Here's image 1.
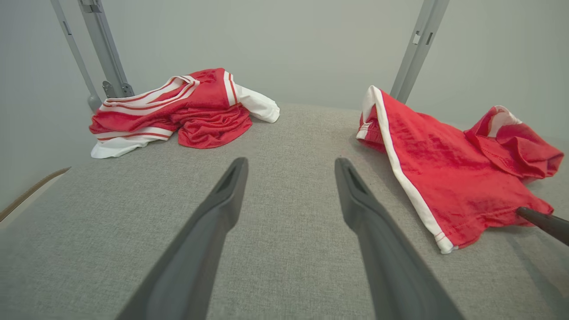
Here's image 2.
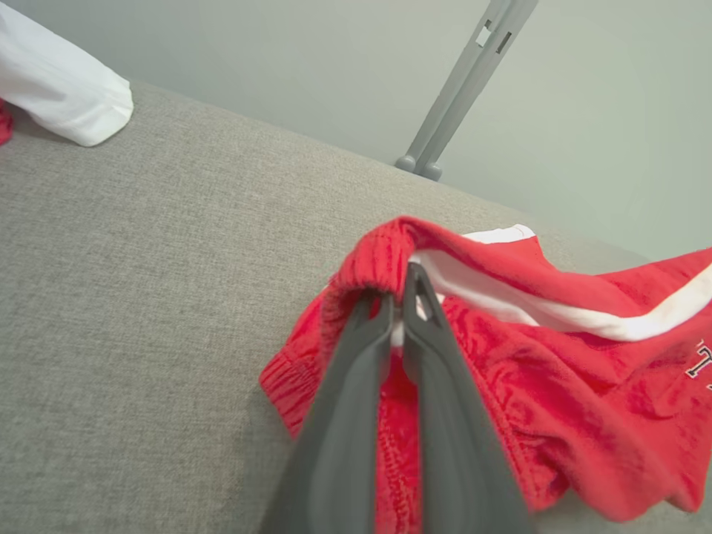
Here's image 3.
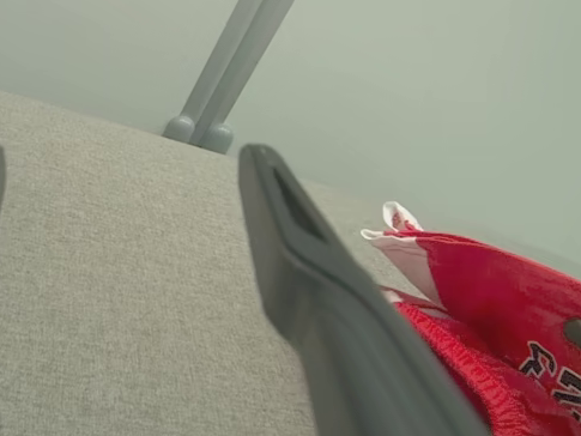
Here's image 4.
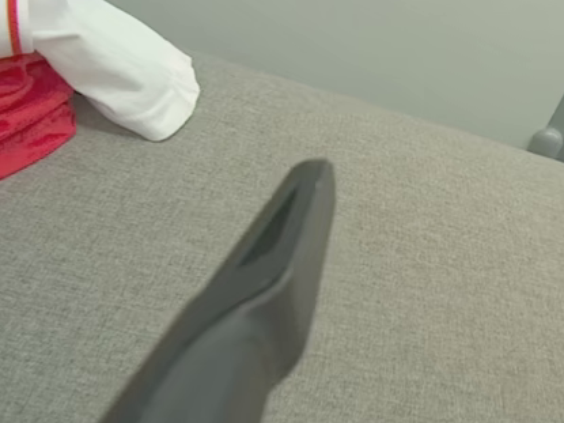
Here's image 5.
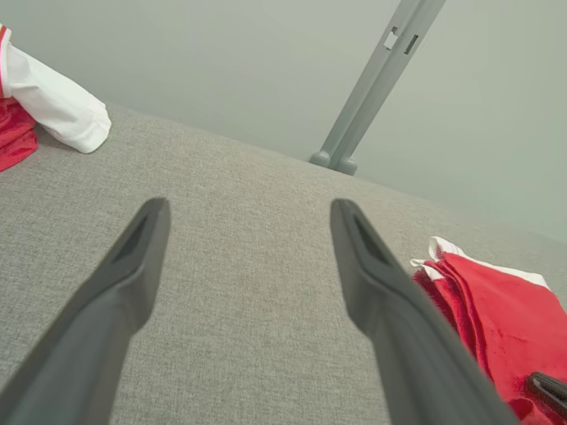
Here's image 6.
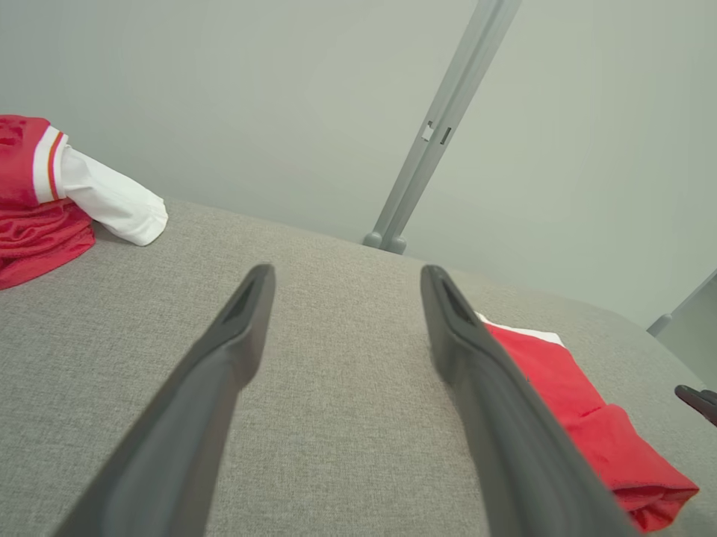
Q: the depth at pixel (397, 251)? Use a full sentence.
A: The distance between the lens and pixel (397, 251) is 81.8 centimetres.
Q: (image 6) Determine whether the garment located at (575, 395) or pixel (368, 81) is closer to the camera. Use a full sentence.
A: Weighing the garment located at (575, 395) against pixel (368, 81) for camera distance, the nearer is the garment located at (575, 395).
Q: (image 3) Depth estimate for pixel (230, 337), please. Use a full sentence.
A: The depth at pixel (230, 337) is 31.5 centimetres.
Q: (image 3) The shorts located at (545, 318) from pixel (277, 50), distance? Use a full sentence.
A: Measured in 3D, the distance from the shorts located at (545, 318) to pixel (277, 50) is 52.7 centimetres.
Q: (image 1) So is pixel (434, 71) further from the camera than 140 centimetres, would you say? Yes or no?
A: no
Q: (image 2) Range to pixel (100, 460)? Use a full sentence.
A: The distance between the lens and pixel (100, 460) is 12.4 centimetres.
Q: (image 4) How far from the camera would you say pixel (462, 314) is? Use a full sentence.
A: The image puts pixel (462, 314) at a depth of 29.2 centimetres.
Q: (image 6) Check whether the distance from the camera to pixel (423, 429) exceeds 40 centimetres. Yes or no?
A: no
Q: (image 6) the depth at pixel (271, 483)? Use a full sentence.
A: In camera coordinates, pixel (271, 483) has a depth of 19.6 centimetres.
